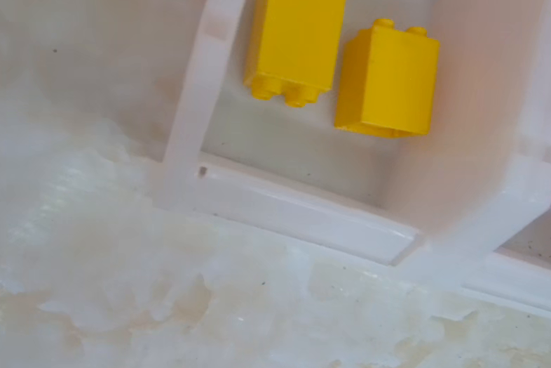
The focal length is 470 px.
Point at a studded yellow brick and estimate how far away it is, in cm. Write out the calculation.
Pixel: (301, 7)
Edges: (252, 33), (337, 47)
Apparent span = √((337 - 252)² + (47 - 33)²) = 86 px
True span ≈ 3.5 cm
Distance = focal length × true span / apparent span = 470 × 3.5 / 86 = 19.1 cm
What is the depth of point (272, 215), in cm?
18.5
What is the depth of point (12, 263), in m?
0.20
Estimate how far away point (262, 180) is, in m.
0.18
